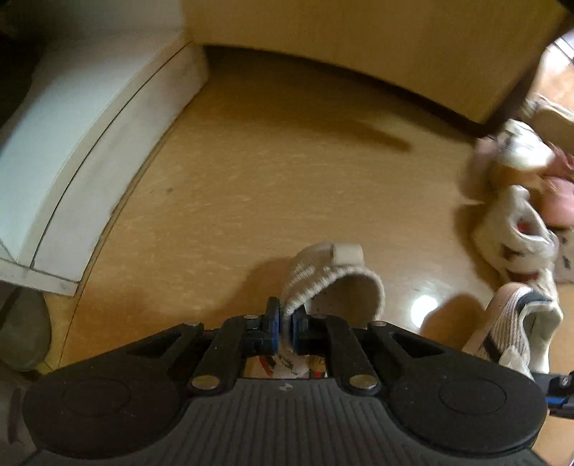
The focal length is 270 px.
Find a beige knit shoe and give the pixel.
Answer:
(334,283)

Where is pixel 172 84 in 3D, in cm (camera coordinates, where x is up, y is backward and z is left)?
(15.0, -21.1, 10.8)

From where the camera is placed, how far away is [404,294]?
0.684ft

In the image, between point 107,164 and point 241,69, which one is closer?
point 107,164

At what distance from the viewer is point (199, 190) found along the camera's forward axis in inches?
8.98

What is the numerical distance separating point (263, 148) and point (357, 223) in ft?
0.36

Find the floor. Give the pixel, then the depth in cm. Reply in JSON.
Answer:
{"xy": [269, 179], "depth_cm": 23.3}

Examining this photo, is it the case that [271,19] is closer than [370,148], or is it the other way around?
[271,19]

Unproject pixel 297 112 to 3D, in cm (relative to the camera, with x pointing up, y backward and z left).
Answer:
(13.2, -25.7, -1.3)

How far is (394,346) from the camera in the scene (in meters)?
0.07

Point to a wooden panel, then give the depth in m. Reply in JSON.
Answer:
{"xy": [359, 47], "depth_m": 0.174}

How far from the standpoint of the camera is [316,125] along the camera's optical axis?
0.25 m

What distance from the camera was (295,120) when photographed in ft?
0.83

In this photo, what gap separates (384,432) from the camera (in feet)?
0.14

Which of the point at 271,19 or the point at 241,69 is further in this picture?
the point at 241,69

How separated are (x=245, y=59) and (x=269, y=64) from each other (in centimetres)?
3.3

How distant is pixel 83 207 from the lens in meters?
0.17

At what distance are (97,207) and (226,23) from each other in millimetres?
200

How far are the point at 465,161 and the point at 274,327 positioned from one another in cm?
28.9

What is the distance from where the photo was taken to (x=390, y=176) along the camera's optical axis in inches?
9.44
